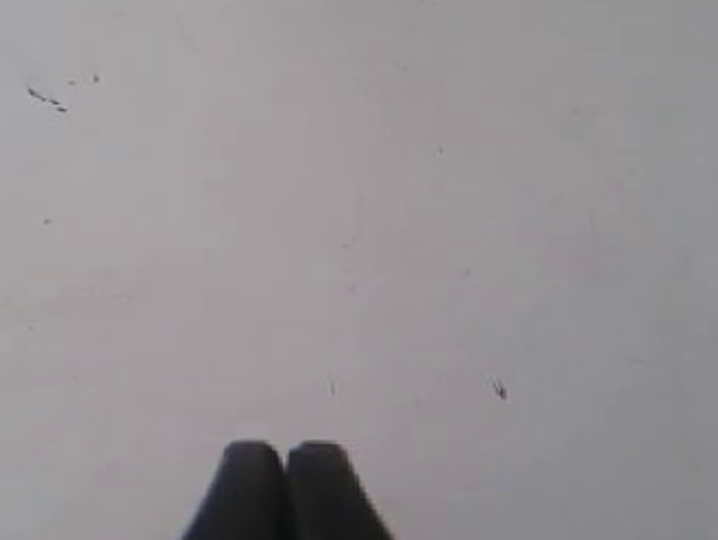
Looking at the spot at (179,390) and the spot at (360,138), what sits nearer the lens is the spot at (179,390).
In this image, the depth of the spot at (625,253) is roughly 295 mm.
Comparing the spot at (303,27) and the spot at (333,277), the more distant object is the spot at (303,27).
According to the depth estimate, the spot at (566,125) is 325 mm from the camera.
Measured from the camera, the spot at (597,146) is 321 mm away.
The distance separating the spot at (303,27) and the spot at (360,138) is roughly 51 mm.
